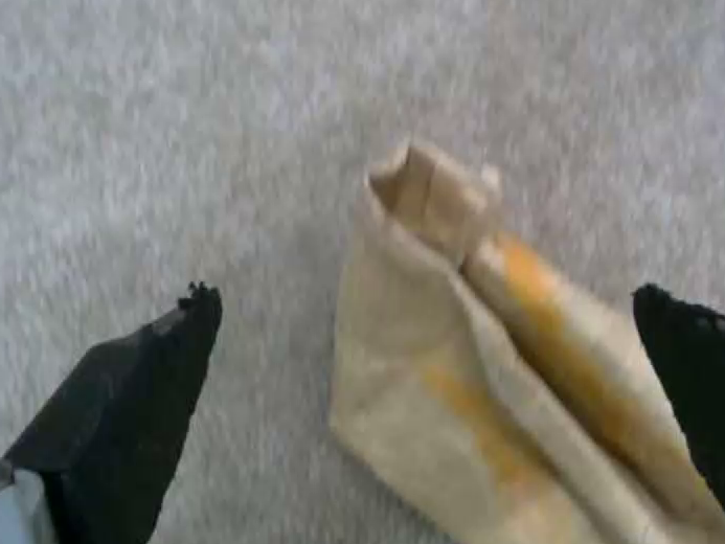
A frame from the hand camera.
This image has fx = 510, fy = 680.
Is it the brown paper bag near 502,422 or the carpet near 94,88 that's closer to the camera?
brown paper bag

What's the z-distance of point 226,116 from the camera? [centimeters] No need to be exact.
19

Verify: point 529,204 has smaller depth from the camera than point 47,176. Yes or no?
No.

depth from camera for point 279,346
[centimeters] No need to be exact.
17

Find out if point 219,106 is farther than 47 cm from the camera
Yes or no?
No.

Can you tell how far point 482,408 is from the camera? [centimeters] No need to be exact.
14

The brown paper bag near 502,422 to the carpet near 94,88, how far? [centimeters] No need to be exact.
16

